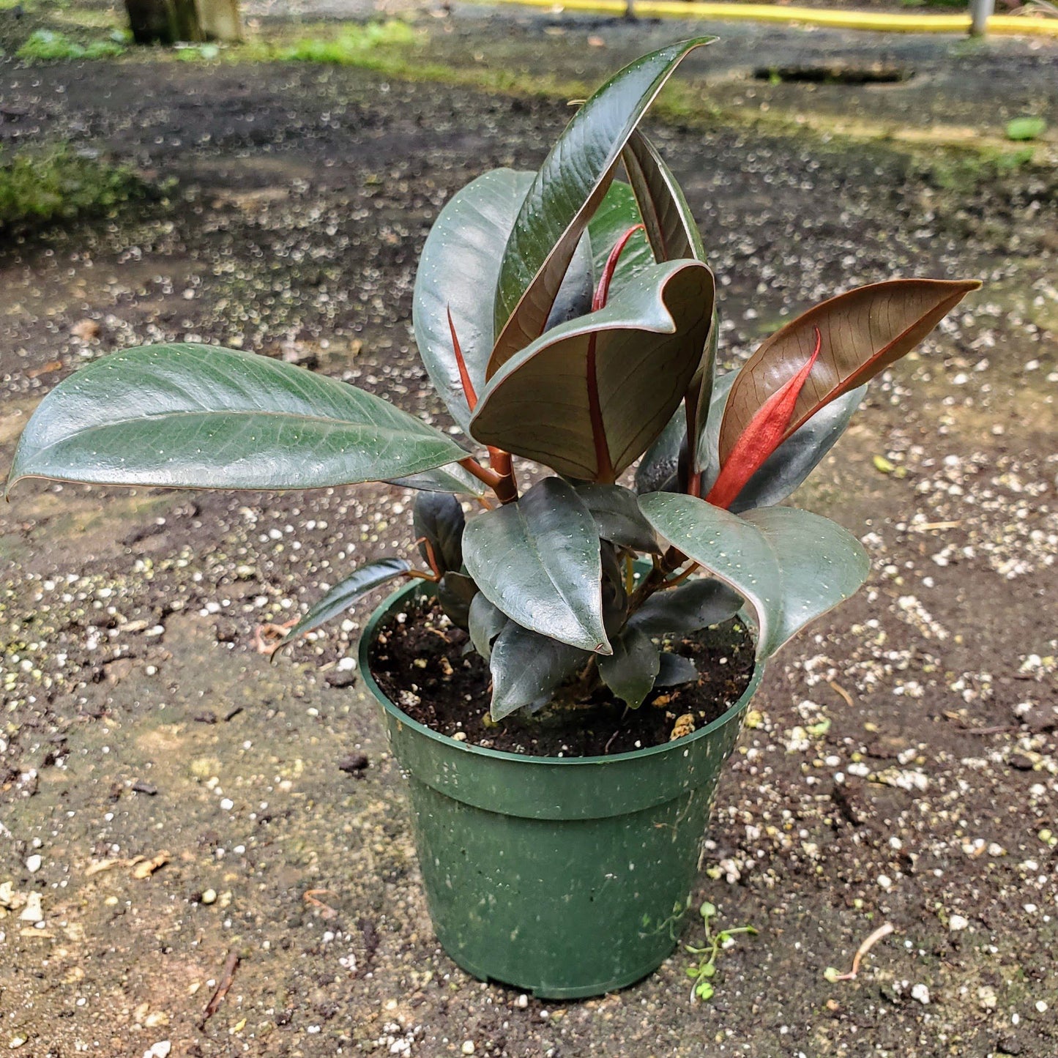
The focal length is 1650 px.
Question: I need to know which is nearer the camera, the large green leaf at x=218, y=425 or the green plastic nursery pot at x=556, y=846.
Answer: The large green leaf

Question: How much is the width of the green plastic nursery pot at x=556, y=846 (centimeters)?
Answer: Around 16.6 centimeters

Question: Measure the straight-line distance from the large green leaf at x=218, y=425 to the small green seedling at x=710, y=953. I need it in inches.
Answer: Around 13.9 inches

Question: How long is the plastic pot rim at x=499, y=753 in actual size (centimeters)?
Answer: Around 14.8 centimeters

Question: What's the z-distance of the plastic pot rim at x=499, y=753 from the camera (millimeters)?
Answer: Around 628 millimeters

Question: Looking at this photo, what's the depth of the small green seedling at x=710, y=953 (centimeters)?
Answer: Around 74.4 centimeters

